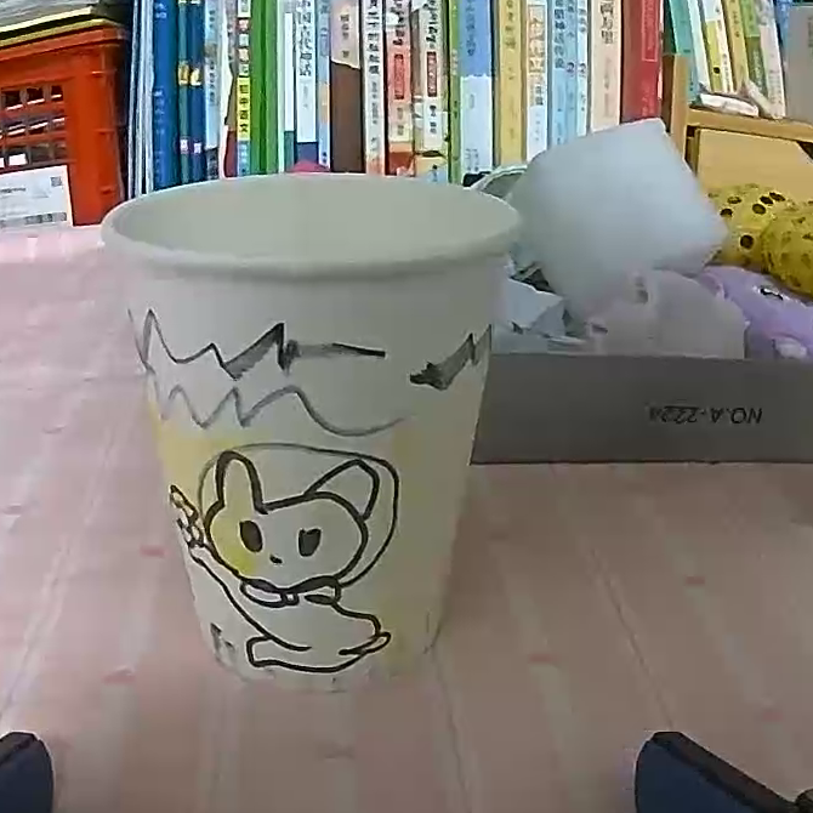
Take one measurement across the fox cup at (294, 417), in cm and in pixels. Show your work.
Real size ≈ 10.7 cm
Edges: (276, 682), (312, 175)
Size in the image = sqrt((312 - 276)^2 + (682 - 175)^2) = 508 px
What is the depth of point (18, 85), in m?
0.488
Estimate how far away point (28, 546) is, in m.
0.223
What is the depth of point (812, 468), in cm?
25.6
